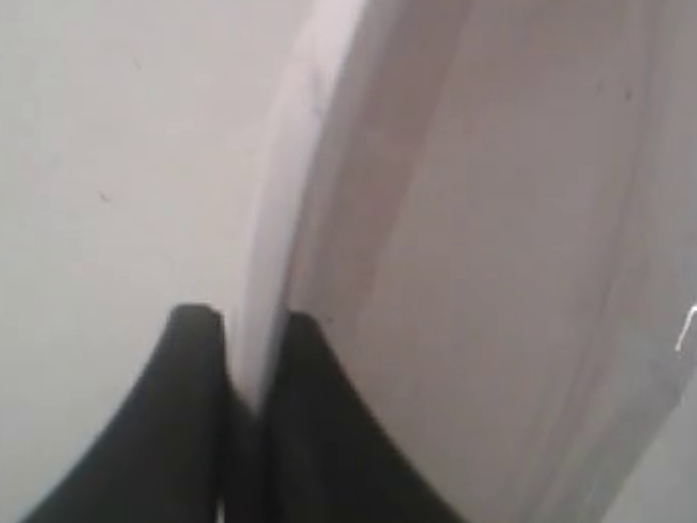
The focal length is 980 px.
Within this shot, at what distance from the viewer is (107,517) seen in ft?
0.270

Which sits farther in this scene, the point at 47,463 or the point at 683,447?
the point at 683,447

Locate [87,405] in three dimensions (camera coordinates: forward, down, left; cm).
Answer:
(30.7, 4.5, 8.1)

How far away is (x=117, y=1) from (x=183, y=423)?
26.5 cm

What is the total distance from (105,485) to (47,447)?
0.228 metres

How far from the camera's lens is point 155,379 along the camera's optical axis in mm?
110

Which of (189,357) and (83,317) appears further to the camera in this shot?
(83,317)

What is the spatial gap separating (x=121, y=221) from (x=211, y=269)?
3.4 centimetres

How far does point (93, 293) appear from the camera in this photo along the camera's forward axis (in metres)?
0.315

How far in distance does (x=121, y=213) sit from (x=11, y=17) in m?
0.077

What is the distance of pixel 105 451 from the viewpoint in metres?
0.093

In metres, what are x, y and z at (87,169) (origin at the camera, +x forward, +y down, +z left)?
(0.322, -0.030, 0.087)

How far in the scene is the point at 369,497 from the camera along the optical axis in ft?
0.293

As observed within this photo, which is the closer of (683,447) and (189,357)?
(189,357)

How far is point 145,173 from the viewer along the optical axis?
32.8 cm

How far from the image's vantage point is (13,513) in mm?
299

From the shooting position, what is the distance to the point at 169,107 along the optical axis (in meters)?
0.335

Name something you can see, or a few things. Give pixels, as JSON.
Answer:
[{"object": "large white squarish plate", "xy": [521, 135]}]
